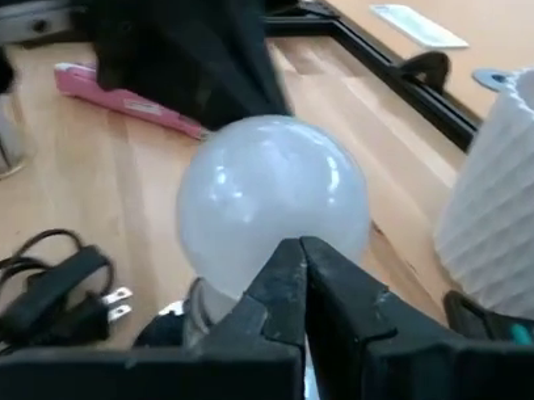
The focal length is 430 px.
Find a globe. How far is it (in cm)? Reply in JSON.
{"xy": [270, 200], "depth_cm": 11.8}
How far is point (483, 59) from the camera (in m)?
0.610
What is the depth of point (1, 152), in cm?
30.3
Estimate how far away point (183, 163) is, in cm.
34.5
